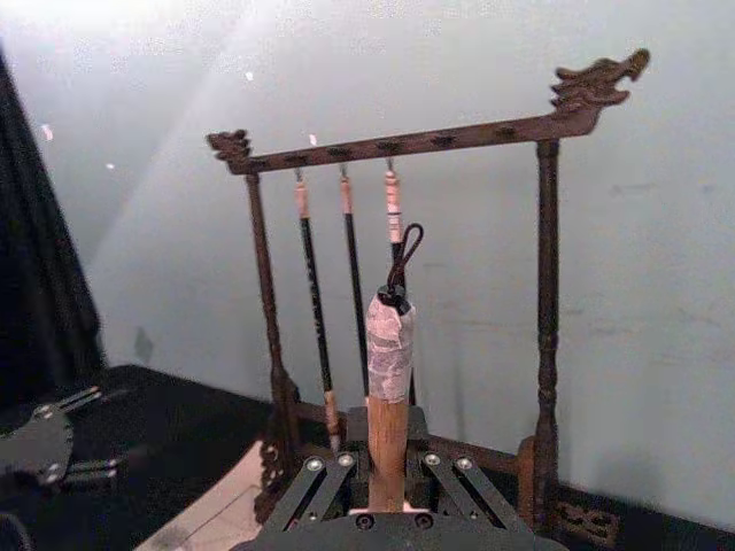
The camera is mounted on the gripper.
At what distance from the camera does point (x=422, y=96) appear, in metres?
0.424m
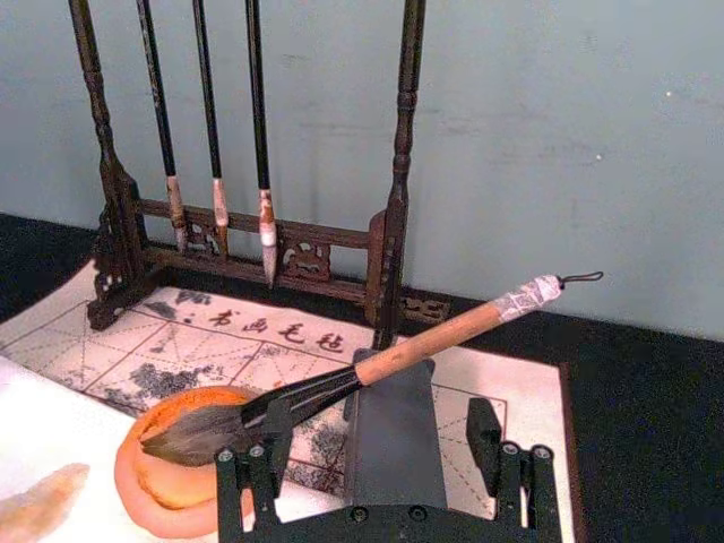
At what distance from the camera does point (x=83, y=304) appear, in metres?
0.435m
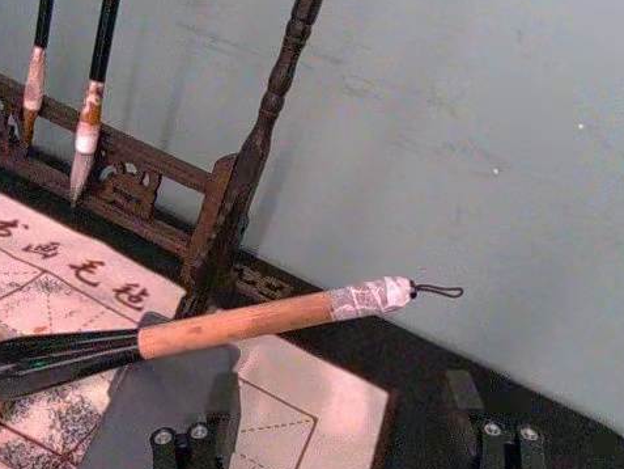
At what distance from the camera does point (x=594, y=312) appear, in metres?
0.401m
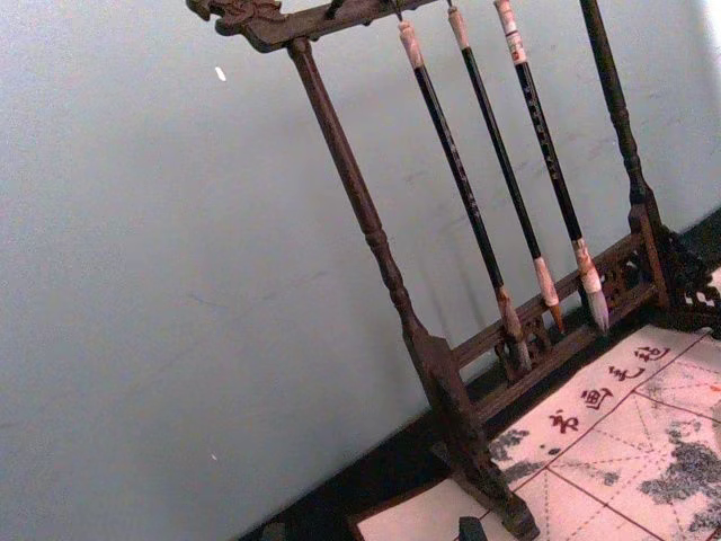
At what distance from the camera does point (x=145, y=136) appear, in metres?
0.318m
